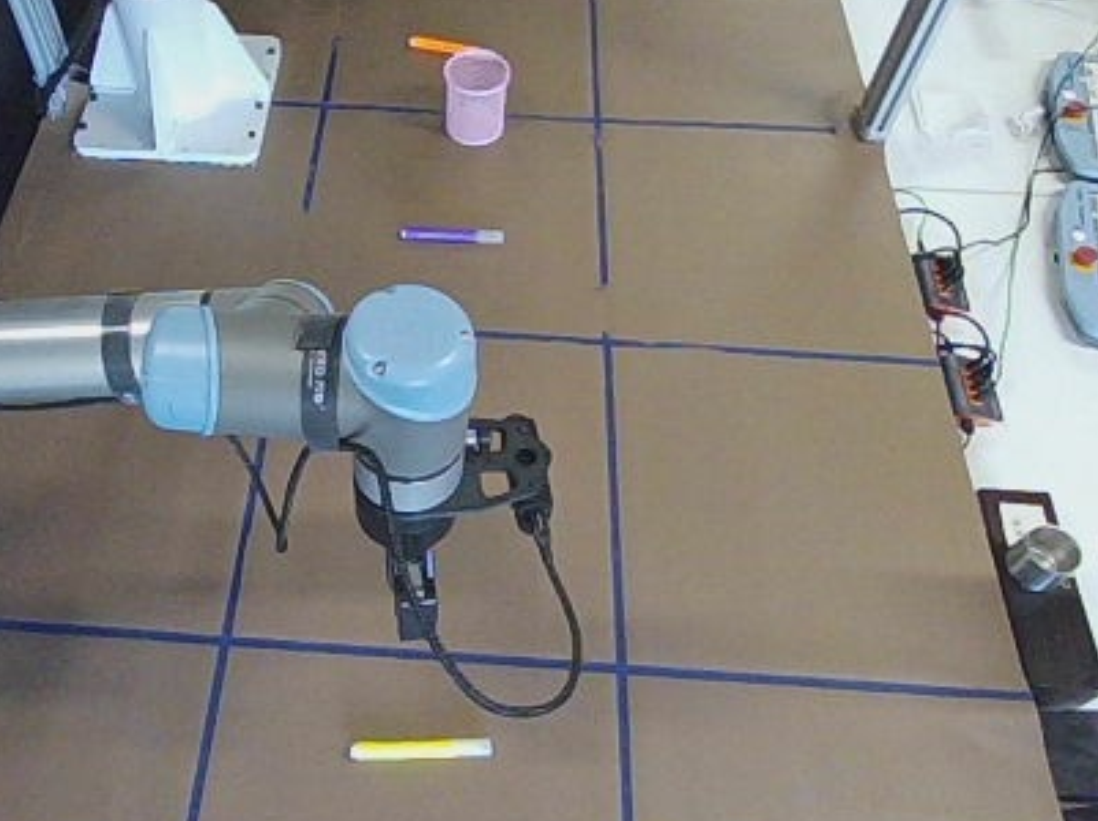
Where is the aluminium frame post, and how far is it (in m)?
(874, 119), 1.411 m
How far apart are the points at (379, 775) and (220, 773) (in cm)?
14.9
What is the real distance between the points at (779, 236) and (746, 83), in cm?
30.8
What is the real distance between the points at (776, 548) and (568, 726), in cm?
30.3
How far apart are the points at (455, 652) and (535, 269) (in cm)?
51.5
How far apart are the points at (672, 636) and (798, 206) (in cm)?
64.9
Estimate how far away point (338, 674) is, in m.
1.003
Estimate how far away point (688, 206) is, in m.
1.371
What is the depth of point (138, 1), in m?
1.297
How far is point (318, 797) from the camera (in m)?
0.937
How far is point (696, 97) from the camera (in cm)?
149.5
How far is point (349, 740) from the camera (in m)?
0.965
